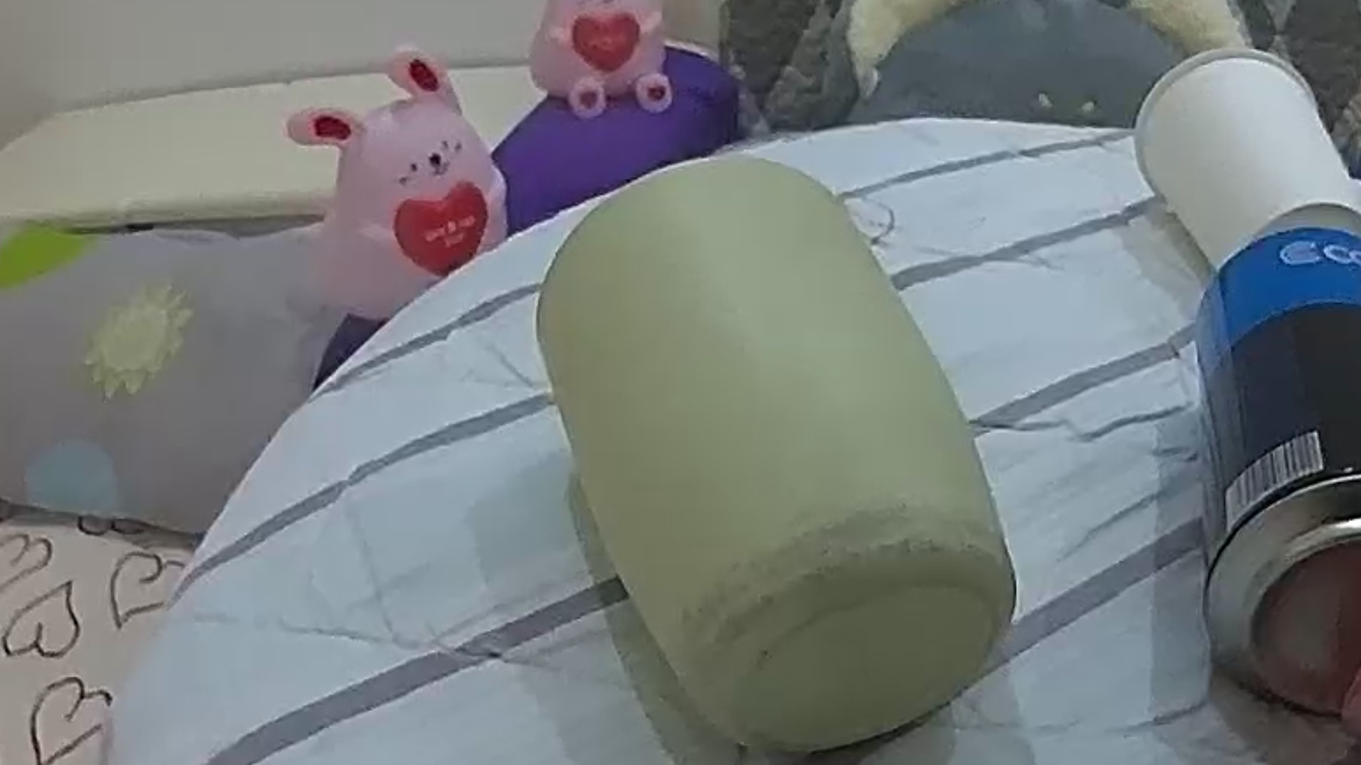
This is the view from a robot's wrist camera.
Question: To swap the places of the pale green cylinder at (771,444) and the white paper cup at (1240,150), which way in the image must the white paper cup move, left or right?
Answer: left

Question: In image pixels, stepping by dx = x of the white paper cup minus x of the pale green cylinder at (771,444) moves you which way, left or right?
Answer: right

Question: Sweeping upward from the bottom border of the picture, would the white paper cup be reached after the pale green cylinder at (771,444)?
Answer: yes

Question: Viewing this photo on a small screen that starts at the top and scrolls down, which of the pale green cylinder at (771,444) or the white paper cup comes into view first?
Answer: the white paper cup

